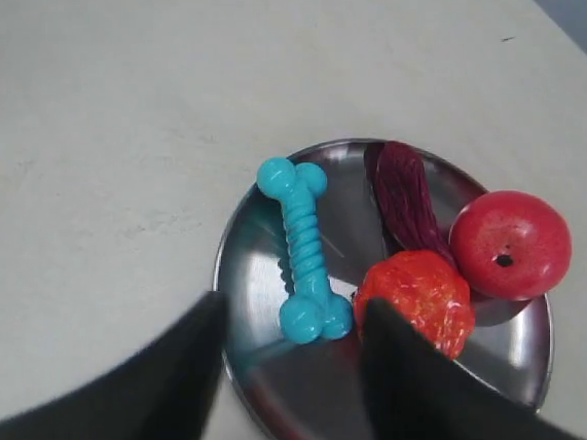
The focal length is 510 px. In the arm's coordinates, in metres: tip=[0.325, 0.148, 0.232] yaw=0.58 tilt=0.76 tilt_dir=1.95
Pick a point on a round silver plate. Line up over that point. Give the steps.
Round silver plate: pixel (265, 287)
Where the gripper would land: (210, 384)
Error right in the image ~ 0.036 m
Error up in the image ~ 0.067 m
Image right, in the arm's axes = (cos(yaw), sin(yaw)) = (cos(0.58), sin(0.58)) = (0.836, 0.548)
Image up, in the arm's axes = (-sin(yaw), cos(yaw)) = (-0.548, 0.836)
Move = error right * image right + error up * image up = 0.036 * (0.836, 0.548) + 0.067 * (-0.548, 0.836) = (-0.007, 0.076) m
Target = tip + move = (0.325, 0.148) + (-0.007, 0.076) = (0.318, 0.224) m
Length of the move = sqrt((-0.007)**2 + 0.076**2) = 0.076 m
Lined up already (within 0.02 m)? 0.076 >= 0.02, so no
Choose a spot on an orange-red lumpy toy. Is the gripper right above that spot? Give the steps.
Orange-red lumpy toy: pixel (419, 297)
Where the gripper would land: (210, 384)
Error right in the image ~ 0.127 m
Error up in the image ~ 0.054 m
Image right, in the arm's axes = (cos(yaw), sin(yaw)) = (cos(0.58), sin(0.58)) = (0.836, 0.548)
Image up, in the arm's axes = (-sin(yaw), cos(yaw)) = (-0.548, 0.836)
Move = error right * image right + error up * image up = 0.127 * (0.836, 0.548) + 0.054 * (-0.548, 0.836) = (0.077, 0.115) m
Target = tip + move = (0.325, 0.148) + (0.077, 0.115) = (0.402, 0.263) m
Length of the move = sqrt(0.077**2 + 0.115**2) = 0.138 m
Lined up (within 0.02 m)? 0.138 >= 0.02, so no
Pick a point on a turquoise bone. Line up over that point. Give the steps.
Turquoise bone: pixel (302, 250)
Where the gripper would land: (210, 384)
Error right in the image ~ 0.056 m
Error up in the image ~ 0.089 m
Image right, in the arm's axes = (cos(yaw), sin(yaw)) = (cos(0.58), sin(0.58)) = (0.836, 0.548)
Image up, in the arm's axes = (-sin(yaw), cos(yaw)) = (-0.548, 0.836)
Move = error right * image right + error up * image up = 0.056 * (0.836, 0.548) + 0.089 * (-0.548, 0.836) = (-0.002, 0.105) m
Target = tip + move = (0.325, 0.148) + (-0.002, 0.105) = (0.323, 0.253) m
Length of the move = sqrt((-0.002)**2 + 0.105**2) = 0.105 m
Lined up already (within 0.02 m)? 0.105 >= 0.02, so no
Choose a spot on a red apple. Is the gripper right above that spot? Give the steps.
Red apple: pixel (510, 244)
Where the gripper would land: (210, 384)
Error right in the image ~ 0.198 m
Error up in the image ~ 0.095 m
Image right, in the arm's axes = (cos(yaw), sin(yaw)) = (cos(0.58), sin(0.58)) = (0.836, 0.548)
Image up, in the arm's axes = (-sin(yaw), cos(yaw)) = (-0.548, 0.836)
Move = error right * image right + error up * image up = 0.198 * (0.836, 0.548) + 0.095 * (-0.548, 0.836) = (0.113, 0.188) m
Target = tip + move = (0.325, 0.148) + (0.113, 0.188) = (0.438, 0.336) m
Length of the move = sqrt(0.113**2 + 0.188**2) = 0.219 m
Lined up (within 0.02 m)? 0.219 >= 0.02, so no
